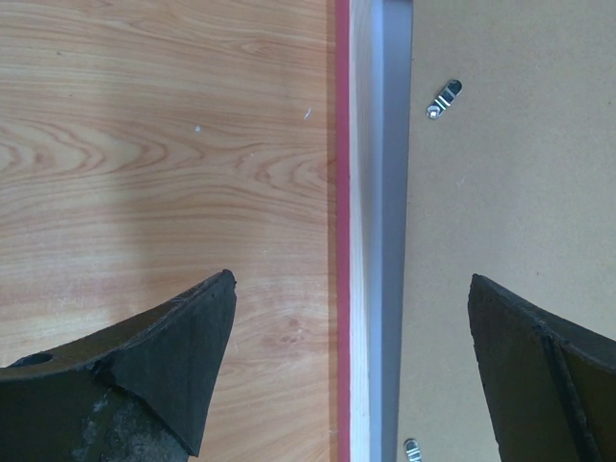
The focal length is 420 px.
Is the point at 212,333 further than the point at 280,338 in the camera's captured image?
No

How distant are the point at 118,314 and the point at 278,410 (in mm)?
113

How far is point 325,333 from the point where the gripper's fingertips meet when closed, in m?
0.132

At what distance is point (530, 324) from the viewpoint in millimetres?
93

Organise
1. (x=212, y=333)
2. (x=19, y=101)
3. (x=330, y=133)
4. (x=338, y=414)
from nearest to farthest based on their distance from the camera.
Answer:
(x=212, y=333) → (x=19, y=101) → (x=330, y=133) → (x=338, y=414)

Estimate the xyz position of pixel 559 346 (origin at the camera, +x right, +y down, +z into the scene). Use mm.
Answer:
(52, 24, 81)

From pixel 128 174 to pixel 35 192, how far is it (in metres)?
0.041

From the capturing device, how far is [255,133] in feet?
0.801

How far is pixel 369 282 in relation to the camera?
25.8 centimetres

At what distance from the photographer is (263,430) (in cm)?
26.4

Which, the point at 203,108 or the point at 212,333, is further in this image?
the point at 203,108

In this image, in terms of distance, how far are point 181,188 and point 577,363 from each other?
0.206m

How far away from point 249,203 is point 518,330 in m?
0.176

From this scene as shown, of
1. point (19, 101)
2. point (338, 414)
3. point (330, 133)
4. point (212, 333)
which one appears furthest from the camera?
point (338, 414)

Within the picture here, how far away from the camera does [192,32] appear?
22.8 cm

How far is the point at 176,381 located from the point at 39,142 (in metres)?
0.164

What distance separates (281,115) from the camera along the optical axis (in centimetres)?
24.8

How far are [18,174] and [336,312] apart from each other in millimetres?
184

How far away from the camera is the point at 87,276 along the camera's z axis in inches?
8.82

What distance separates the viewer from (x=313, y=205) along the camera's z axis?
0.852ft

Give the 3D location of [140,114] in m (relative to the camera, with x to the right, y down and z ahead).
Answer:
(-0.085, -0.060, 0.224)

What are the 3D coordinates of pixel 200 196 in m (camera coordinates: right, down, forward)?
(-0.058, -0.019, 0.238)

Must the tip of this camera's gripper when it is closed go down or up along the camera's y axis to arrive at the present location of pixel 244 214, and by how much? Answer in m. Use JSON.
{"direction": "up", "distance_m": 0.028}

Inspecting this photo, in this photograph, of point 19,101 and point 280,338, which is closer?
point 19,101

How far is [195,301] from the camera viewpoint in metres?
0.117

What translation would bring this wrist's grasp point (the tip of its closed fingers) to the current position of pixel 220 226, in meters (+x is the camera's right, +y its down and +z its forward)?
(-0.064, -0.021, 0.095)

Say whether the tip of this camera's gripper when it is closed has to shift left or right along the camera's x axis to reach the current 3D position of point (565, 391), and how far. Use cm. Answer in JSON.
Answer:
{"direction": "right", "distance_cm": 3.6}
